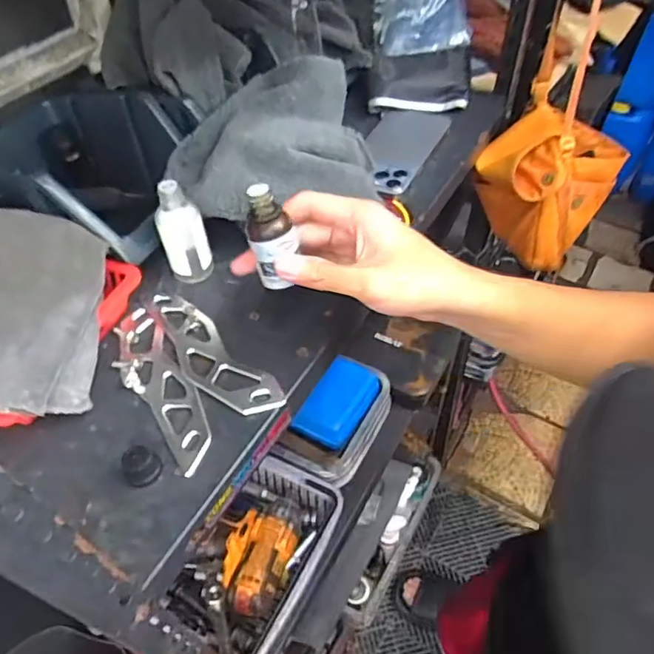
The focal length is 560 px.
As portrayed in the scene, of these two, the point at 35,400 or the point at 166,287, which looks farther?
the point at 166,287

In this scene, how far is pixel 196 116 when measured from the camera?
1.691 feet

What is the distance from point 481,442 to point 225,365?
1.355 m

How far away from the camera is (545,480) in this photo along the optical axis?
156.1 centimetres

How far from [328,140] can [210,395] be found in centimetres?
25.5

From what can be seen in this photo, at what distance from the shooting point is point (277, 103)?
1.615 feet

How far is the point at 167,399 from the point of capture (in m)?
0.418

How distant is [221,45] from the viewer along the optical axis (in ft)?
1.820

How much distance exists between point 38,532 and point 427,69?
2.055 ft

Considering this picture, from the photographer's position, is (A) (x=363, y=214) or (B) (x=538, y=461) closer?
(A) (x=363, y=214)

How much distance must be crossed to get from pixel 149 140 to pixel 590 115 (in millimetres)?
1164

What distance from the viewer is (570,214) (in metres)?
0.663

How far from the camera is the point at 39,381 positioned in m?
0.378

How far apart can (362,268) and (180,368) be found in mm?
169

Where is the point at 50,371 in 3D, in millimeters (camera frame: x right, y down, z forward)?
(-193, 31, 388)

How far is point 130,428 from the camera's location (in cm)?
40.5

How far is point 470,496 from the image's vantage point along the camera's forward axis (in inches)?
60.16

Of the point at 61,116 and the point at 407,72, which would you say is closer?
the point at 61,116

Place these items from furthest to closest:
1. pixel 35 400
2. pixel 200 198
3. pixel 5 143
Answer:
pixel 5 143, pixel 200 198, pixel 35 400

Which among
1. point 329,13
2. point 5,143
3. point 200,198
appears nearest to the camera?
point 200,198

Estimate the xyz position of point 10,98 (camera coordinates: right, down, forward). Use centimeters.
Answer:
(-30.8, -22.2, 54.2)

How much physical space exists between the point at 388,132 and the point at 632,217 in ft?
5.564

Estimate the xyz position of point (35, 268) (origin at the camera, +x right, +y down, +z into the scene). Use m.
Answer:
(-0.229, -0.046, 0.438)
